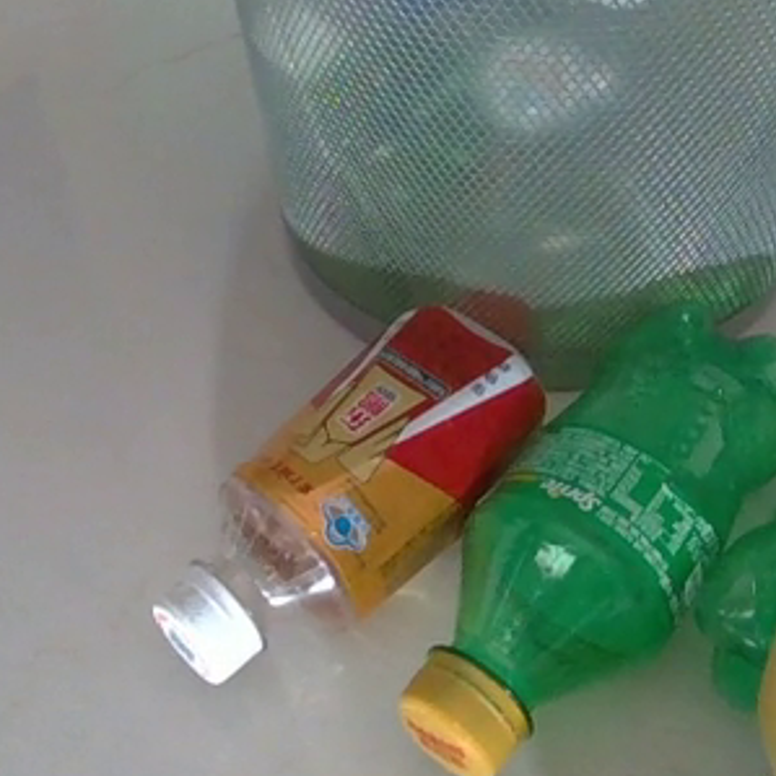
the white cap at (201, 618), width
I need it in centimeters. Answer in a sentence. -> For the white cap at (201, 618), the width is 2.9 centimeters.
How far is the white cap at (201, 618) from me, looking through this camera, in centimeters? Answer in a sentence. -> From the lens, the white cap at (201, 618) is about 28.1 centimeters away.
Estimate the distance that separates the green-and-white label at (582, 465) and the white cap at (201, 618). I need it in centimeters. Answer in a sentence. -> Taking depth into account, the green-and-white label at (582, 465) and the white cap at (201, 618) are 11.3 centimeters apart.
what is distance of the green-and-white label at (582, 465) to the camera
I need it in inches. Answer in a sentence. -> The camera sees the green-and-white label at (582, 465) at a depth of 11.0 inches.
